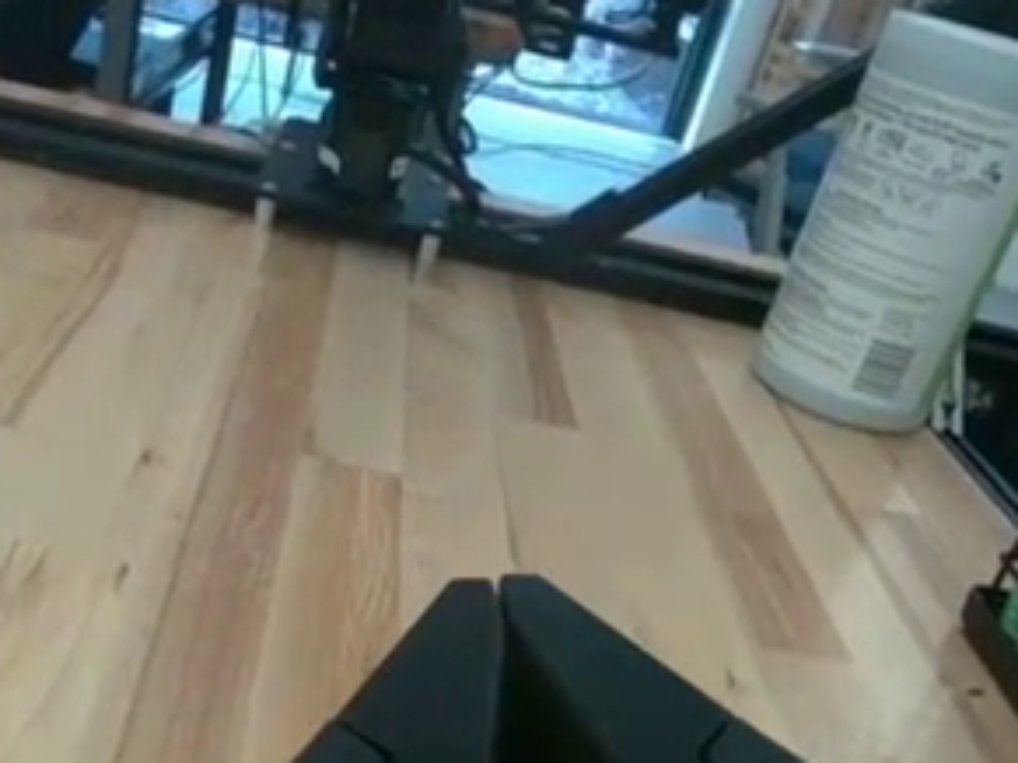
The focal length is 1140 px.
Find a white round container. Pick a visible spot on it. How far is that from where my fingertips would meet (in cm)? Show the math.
Where the fingertips would meet: at (507, 618), depth ≈ 11.0 cm
White round container: at (967, 106), depth ≈ 56.4 cm
Forward = object depth − fingertip depth = 56.4 − 11.0 = 45.4 cm
Right of the fingertips ≈ 27.3 cm
Down from the fingertips ≈ -17.6 cm
Total distance = √(forward² + right² + down²) = √(45.4² + 27.3² + (-17.6)²) = 55.8 cm
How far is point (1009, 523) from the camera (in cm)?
57.6
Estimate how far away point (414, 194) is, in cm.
73.8
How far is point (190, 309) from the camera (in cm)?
58.3
